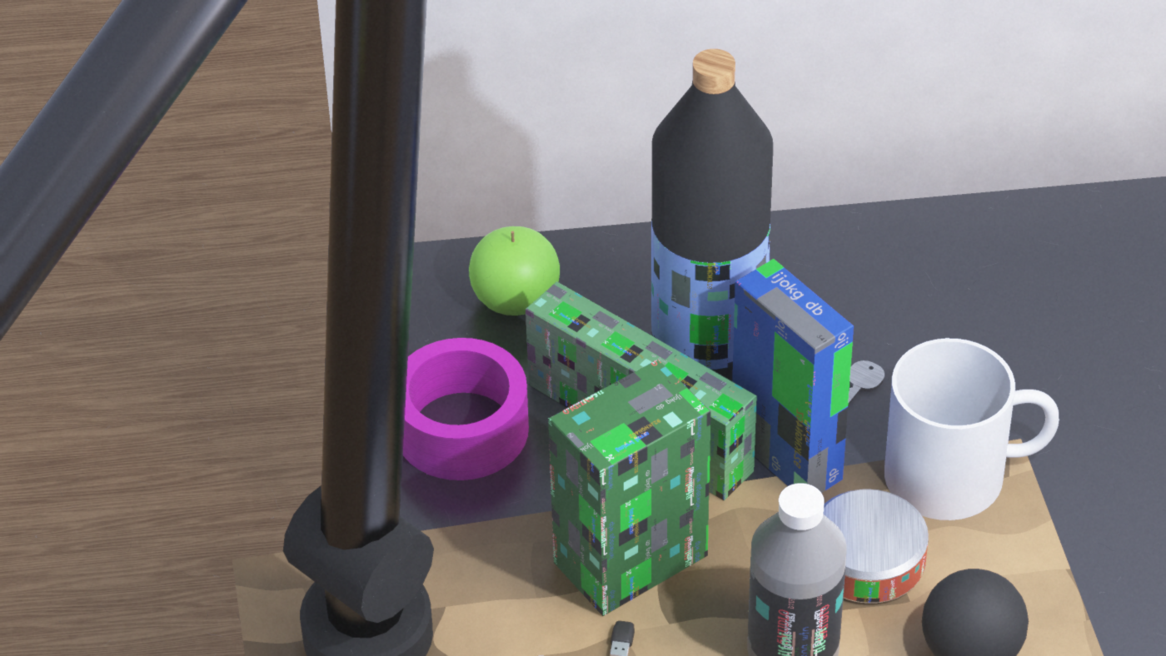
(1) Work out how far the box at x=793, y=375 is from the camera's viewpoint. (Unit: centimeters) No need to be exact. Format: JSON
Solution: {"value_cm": 215}
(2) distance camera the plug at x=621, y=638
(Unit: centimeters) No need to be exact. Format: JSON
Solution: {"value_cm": 214}
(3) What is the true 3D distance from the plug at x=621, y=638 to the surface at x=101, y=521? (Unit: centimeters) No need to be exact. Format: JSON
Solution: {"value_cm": 105}
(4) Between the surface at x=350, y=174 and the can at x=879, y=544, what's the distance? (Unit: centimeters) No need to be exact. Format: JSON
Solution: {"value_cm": 54}
